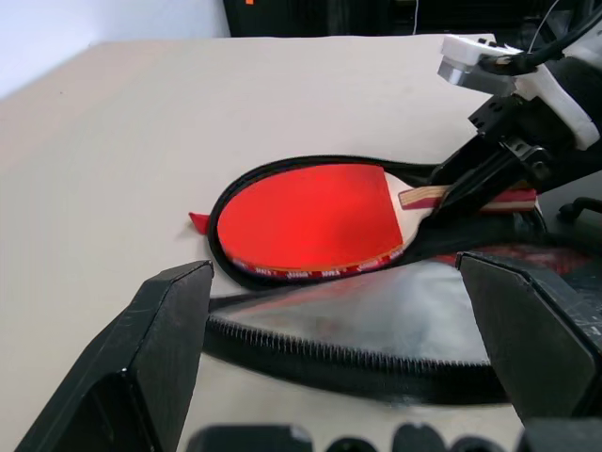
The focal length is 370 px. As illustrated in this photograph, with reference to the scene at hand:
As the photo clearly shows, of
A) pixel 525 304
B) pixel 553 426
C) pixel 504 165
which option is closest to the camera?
pixel 553 426

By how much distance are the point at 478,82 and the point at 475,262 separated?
0.466ft

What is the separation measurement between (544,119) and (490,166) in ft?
0.126

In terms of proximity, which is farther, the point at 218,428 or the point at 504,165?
the point at 504,165

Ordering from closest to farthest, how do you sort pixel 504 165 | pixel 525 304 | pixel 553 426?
pixel 553 426 → pixel 525 304 → pixel 504 165

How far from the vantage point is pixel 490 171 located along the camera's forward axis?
0.232 metres

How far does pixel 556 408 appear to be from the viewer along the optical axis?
0.067 meters

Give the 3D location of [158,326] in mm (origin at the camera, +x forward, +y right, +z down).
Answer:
(68, -27, 18)

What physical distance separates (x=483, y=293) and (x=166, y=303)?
7.5cm

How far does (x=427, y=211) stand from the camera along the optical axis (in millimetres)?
265

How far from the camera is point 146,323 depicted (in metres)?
0.067

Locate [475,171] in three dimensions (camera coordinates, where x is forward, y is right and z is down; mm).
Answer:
(243, 114, -37)

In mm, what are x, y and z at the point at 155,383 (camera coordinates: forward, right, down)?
(65, -26, 28)

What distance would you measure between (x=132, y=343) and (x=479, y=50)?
209mm

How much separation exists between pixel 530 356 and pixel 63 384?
0.278ft

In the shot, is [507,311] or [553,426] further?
[507,311]

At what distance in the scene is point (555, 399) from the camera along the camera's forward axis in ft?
0.220

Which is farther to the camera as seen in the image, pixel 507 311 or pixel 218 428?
pixel 507 311

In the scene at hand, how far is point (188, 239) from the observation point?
0.301 m

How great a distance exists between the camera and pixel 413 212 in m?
0.266

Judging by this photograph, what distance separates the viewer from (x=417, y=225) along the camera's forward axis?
0.257 metres

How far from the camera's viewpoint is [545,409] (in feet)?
0.229

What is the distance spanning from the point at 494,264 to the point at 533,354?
0.076 feet
